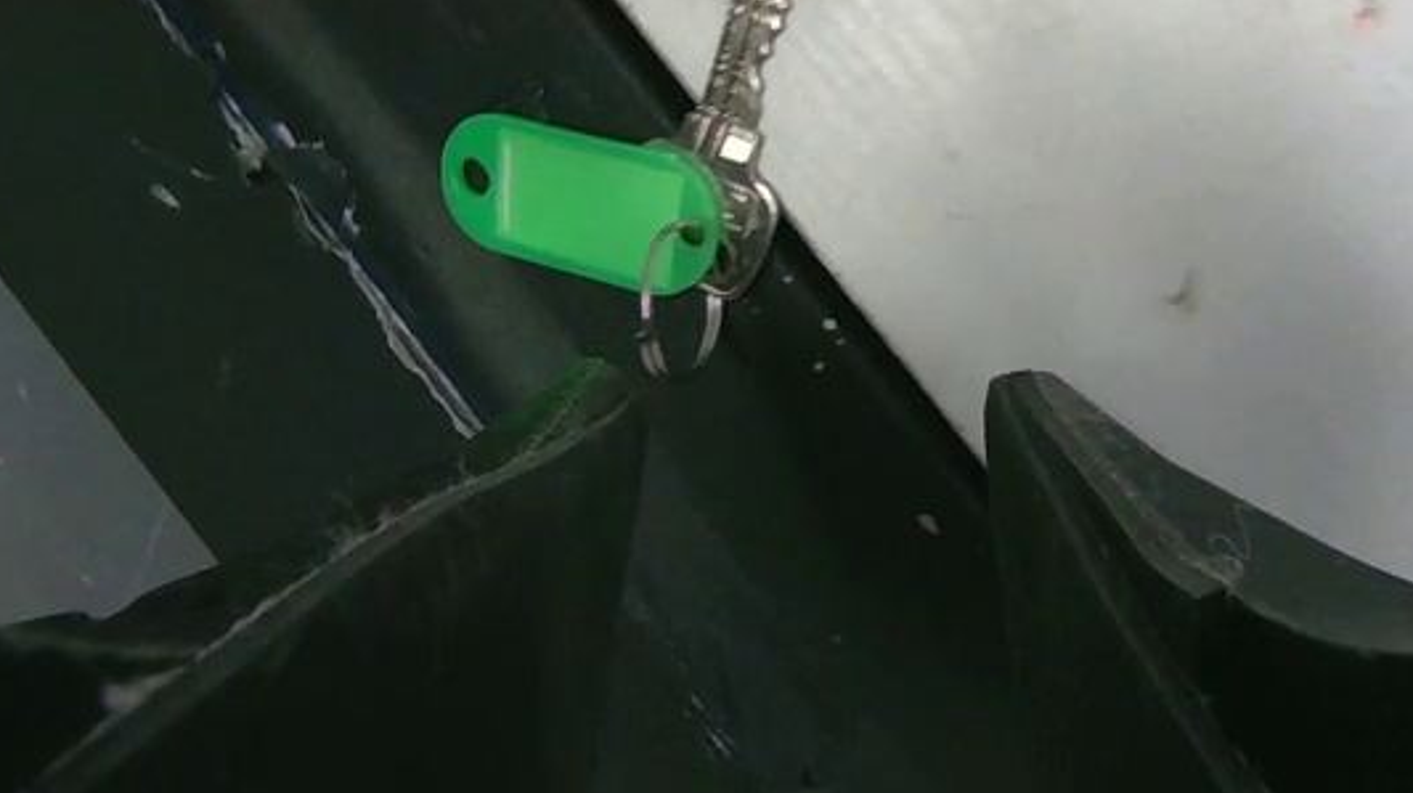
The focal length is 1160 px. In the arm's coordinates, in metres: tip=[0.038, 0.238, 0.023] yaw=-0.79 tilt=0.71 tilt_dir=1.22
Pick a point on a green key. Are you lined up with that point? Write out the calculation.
Green key: at (571, 200)
Going straight down, the gripper lands at: (859, 332)
Gap right in the image ≈ -0.045 m
Gap up in the image ≈ 0.017 m
Image right, in the arm's axes = (cos(yaw), sin(yaw)) = (cos(-0.79), sin(-0.79)) = (0.704, -0.710)
Image up, in the arm's axes = (-sin(yaw), cos(yaw)) = (0.710, 0.704)
Move = gap right * image right + gap up * image up = -0.045 * (0.704, -0.710) + 0.017 * (0.710, 0.704) = (-0.020, 0.044) m
New position = tip + move = (0.038, 0.238) + (-0.020, 0.044) = (0.018, 0.282) m
Distance to move = sqrt((-0.020)^2 + 0.044^2) = 0.048 m
Lined up (within 0.02 m)? 0.048 >= 0.02, so no
